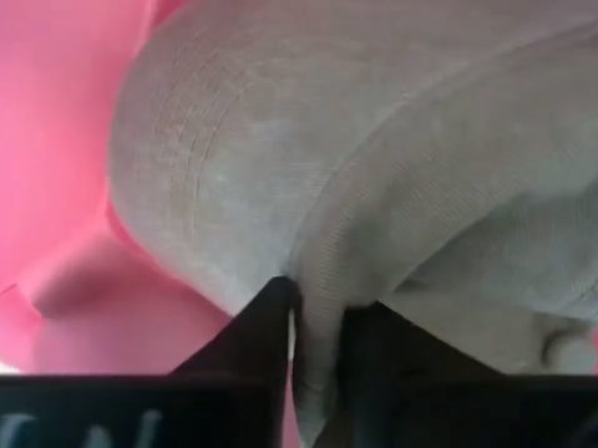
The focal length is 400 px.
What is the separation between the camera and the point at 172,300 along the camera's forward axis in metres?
0.17

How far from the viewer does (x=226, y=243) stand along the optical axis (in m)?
0.11

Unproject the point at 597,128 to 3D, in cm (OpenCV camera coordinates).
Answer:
(6.7, -2.2, 9.5)

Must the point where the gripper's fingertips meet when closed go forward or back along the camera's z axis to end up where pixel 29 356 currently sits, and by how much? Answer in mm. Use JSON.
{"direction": "forward", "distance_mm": 22}

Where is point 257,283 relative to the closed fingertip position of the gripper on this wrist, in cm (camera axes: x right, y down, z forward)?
(-1.5, -0.4, 0.2)

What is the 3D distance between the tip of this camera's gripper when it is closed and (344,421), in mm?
31

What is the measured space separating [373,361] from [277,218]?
44mm

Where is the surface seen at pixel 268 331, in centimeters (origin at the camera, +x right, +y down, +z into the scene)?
(-0.6, 2.0, 7.3)

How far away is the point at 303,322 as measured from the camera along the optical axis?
88mm

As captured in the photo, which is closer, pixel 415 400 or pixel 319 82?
pixel 415 400

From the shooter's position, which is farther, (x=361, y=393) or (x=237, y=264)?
(x=237, y=264)

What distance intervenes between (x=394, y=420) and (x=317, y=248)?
0.04 m

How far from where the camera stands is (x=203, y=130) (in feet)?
0.36

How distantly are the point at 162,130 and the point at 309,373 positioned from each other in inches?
3.07

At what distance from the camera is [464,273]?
116 millimetres

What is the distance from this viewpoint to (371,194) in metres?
0.09

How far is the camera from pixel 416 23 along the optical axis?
94mm

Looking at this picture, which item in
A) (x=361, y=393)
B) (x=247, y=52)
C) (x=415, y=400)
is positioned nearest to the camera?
(x=415, y=400)

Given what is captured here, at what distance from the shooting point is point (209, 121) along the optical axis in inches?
4.24

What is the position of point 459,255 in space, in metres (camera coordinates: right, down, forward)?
(0.043, 0.009, 0.111)

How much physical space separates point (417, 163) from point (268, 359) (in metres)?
0.05

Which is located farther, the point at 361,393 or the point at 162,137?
the point at 162,137

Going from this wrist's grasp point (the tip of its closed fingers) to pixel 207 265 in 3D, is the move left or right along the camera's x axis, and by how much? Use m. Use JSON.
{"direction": "left", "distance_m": 0.032}

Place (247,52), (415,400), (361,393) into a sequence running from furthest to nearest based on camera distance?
(247,52)
(361,393)
(415,400)

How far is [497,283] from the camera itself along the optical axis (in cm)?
11.8

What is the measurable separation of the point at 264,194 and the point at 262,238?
12 mm

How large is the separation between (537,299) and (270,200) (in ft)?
0.28
